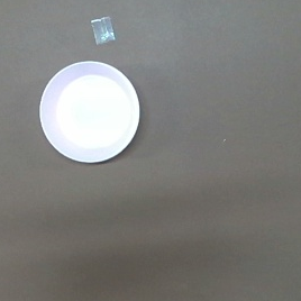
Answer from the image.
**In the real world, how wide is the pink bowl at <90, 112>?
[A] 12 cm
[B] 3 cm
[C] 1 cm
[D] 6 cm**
A

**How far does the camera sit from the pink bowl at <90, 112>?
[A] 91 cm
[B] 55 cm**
B

